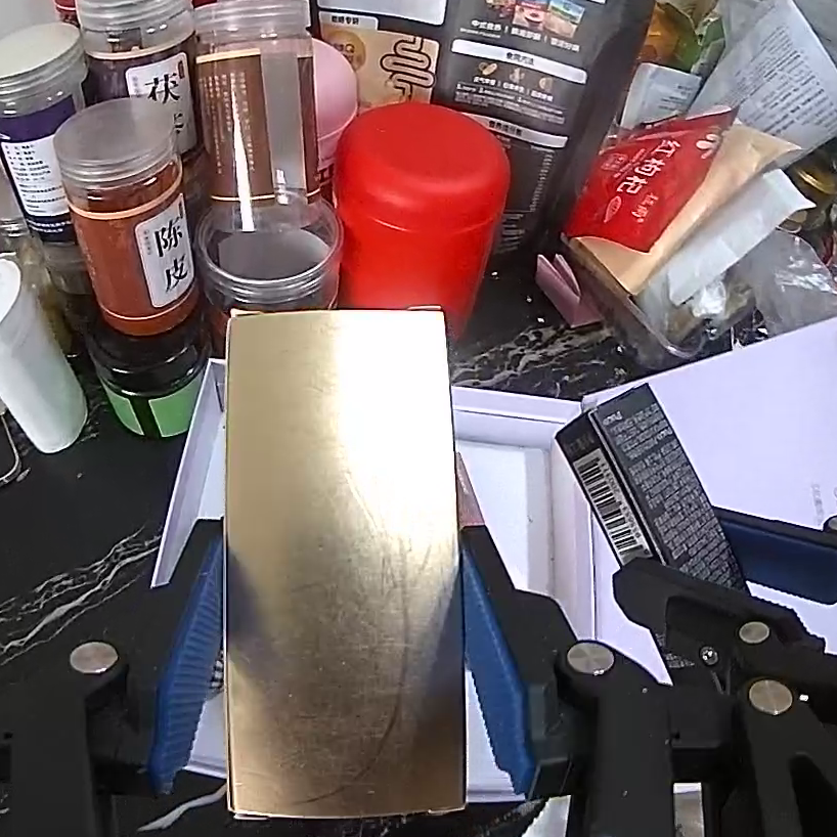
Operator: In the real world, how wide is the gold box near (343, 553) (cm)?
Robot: 4.2 centimeters
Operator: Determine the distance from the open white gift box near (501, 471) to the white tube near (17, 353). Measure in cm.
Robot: 29.2 centimeters
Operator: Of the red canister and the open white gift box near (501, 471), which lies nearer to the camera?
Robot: The red canister
